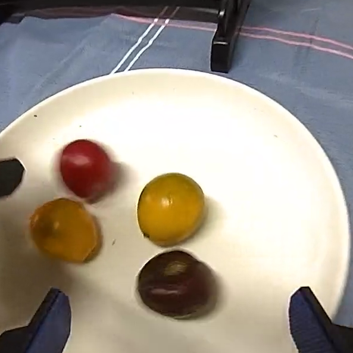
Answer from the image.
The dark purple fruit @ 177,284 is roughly 4.3 cm across.
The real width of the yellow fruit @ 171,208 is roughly 4.2 cm.
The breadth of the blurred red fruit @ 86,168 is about 3.4 cm.
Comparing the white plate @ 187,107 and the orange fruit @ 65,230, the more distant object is the white plate.
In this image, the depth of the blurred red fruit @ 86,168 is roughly 21.9 cm.
